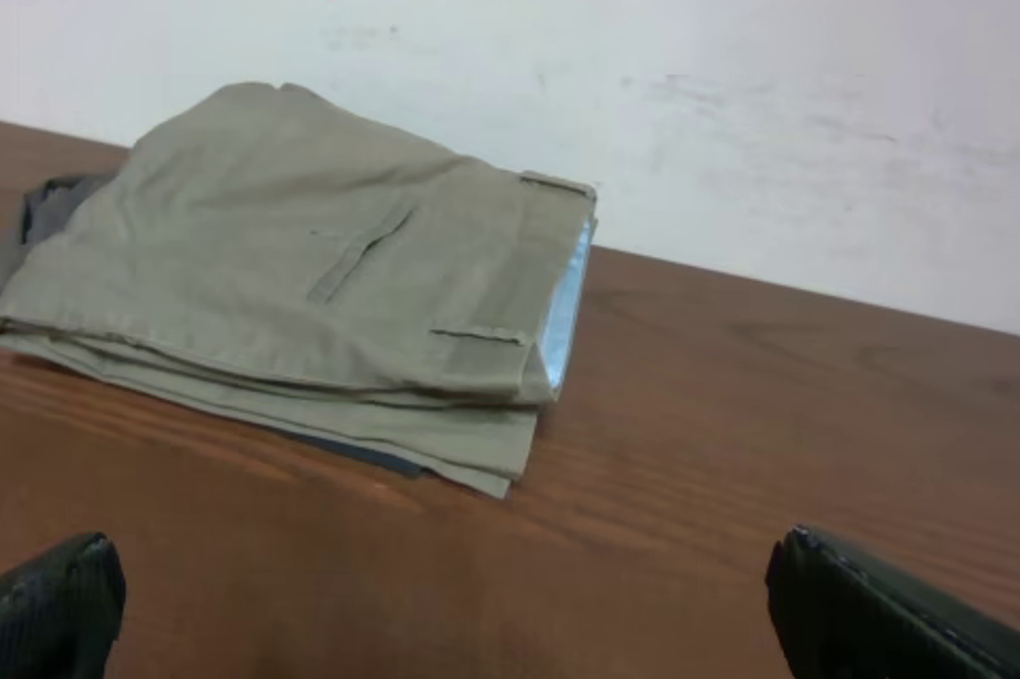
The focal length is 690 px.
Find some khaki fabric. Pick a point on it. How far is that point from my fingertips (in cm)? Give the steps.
Where the fingertips would meet: at (440, 567), depth ≈ 9.5 cm
Khaki fabric: at (299, 277), depth ≈ 36.4 cm
Forward = object depth - fingertip depth = 36.4 - 9.5 = 26.9 cm
Right of the fingertips ≈ -7.7 cm
Down from the fingertips ≈ -5.7 cm
Straight-line distance = √(forward² + right² + down²) = √(26.9² + (-7.7)² + (-5.7)²) = 28.6 cm
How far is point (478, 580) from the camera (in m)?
0.29
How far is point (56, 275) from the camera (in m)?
0.35
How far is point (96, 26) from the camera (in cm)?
57.1
